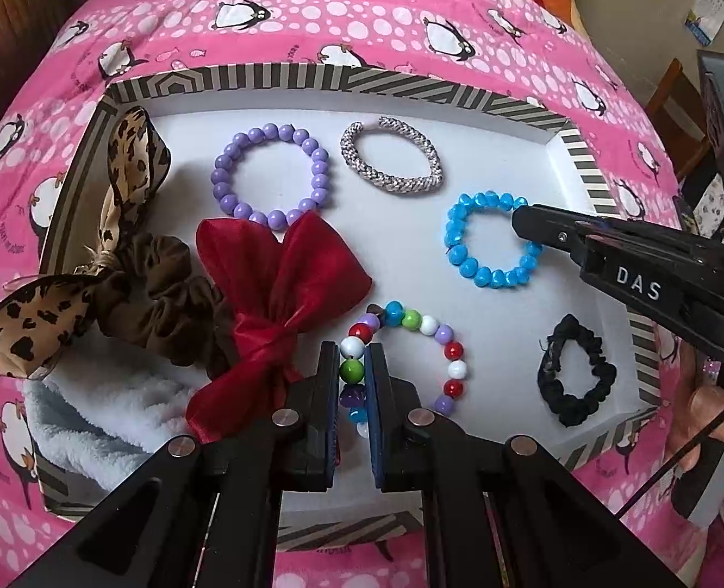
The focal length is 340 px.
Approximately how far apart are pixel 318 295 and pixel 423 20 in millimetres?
286

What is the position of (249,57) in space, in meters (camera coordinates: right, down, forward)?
(-0.083, -0.175, 0.194)

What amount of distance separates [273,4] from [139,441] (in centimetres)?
33.4

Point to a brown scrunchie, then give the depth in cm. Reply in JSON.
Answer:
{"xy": [163, 293], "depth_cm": 11.5}

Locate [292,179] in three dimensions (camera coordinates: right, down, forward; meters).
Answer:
(-0.037, -0.061, 0.169)

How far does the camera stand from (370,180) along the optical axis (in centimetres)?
17.6

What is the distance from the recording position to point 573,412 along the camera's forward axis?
0.15 m

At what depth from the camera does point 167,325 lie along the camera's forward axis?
104mm

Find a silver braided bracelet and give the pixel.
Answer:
(391, 155)

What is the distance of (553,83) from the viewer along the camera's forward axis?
26.9cm

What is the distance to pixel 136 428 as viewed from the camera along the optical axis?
0.08m

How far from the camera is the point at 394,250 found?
0.17m

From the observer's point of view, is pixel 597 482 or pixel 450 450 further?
pixel 597 482

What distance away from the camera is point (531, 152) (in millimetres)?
224

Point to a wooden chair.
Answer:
(680, 99)

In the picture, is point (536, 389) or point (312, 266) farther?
point (536, 389)

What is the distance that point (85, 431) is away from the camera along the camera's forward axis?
0.262 feet

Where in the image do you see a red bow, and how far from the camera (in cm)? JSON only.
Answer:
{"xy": [282, 311], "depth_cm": 12.6}

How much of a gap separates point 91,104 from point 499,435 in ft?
1.12

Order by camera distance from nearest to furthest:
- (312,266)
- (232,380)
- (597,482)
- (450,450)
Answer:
(450,450) < (232,380) < (312,266) < (597,482)

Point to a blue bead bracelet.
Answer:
(462, 250)

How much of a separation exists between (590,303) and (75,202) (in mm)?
313

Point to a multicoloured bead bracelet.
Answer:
[454, 354]
